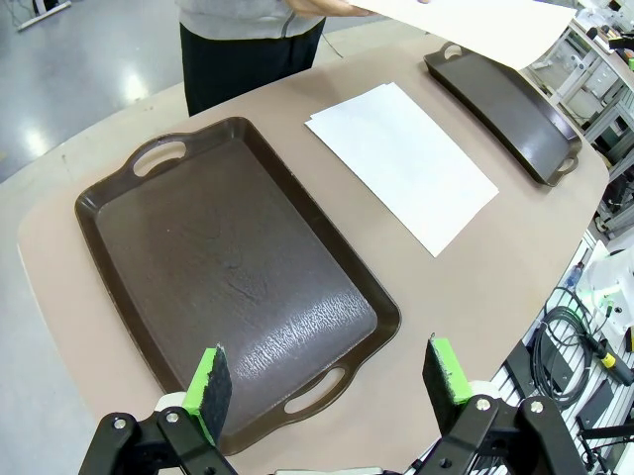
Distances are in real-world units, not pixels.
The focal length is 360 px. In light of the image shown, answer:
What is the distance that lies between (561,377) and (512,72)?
74.6cm

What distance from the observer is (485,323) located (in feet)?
1.585

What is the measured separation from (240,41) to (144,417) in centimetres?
63.5

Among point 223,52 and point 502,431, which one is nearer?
point 502,431

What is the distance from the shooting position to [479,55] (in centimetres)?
78.1

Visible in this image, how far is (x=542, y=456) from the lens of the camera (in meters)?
0.067

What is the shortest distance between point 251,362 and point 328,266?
0.158m

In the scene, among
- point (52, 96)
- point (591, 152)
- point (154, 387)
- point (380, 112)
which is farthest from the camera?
point (52, 96)

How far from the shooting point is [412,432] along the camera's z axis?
1.318 ft

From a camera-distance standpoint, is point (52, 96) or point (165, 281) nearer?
point (165, 281)

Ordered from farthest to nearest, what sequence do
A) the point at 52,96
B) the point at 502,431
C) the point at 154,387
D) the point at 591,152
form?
1. the point at 52,96
2. the point at 591,152
3. the point at 154,387
4. the point at 502,431

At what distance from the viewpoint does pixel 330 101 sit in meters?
0.599

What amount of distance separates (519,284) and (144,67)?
2065mm

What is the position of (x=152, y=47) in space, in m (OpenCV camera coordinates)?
(-0.985, -1.181, 1.792)

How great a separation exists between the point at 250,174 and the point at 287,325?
0.718 feet

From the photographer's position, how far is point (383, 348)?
44.2cm

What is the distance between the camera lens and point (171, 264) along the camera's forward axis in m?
0.430

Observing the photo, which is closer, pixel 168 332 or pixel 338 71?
pixel 168 332

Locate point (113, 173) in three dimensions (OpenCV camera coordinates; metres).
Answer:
(-0.282, -0.096, 0.442)

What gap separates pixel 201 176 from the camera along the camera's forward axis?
1.596 ft

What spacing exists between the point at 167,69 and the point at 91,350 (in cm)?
183.3

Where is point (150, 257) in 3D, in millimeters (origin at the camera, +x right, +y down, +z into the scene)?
(-211, 21, 427)

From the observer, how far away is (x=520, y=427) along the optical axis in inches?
3.25
